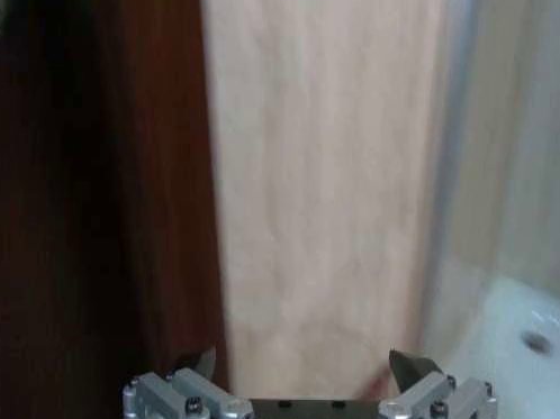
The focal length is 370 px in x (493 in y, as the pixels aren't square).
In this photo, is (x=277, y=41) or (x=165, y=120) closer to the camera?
(x=165, y=120)

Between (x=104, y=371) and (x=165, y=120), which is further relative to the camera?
(x=104, y=371)

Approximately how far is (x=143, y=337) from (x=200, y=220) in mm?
117

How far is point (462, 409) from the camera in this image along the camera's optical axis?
13.1 centimetres

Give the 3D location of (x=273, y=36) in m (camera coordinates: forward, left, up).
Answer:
(0.377, 0.006, 0.130)

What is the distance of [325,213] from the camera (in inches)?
19.08

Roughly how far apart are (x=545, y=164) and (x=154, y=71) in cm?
136.6

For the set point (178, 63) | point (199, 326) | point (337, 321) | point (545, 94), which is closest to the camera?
point (178, 63)

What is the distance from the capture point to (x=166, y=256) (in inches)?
13.12

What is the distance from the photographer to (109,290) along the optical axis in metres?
0.387

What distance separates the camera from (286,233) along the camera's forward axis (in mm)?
441

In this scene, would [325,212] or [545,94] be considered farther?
[545,94]

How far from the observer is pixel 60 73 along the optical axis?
1.092ft

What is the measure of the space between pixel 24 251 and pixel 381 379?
0.613 meters

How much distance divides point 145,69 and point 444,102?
1.772 feet

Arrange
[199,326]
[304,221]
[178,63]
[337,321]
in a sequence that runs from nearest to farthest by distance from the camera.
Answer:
[178,63]
[199,326]
[304,221]
[337,321]

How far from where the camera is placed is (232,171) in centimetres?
37.2

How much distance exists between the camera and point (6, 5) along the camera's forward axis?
0.303 meters

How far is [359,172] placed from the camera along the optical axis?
20.44 inches

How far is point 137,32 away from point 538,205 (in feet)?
4.516

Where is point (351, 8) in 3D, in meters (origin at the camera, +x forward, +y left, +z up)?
(0.448, -0.086, 0.180)

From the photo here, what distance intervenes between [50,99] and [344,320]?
438 millimetres

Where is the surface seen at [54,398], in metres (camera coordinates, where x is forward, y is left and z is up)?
(0.381, 0.238, -0.150)
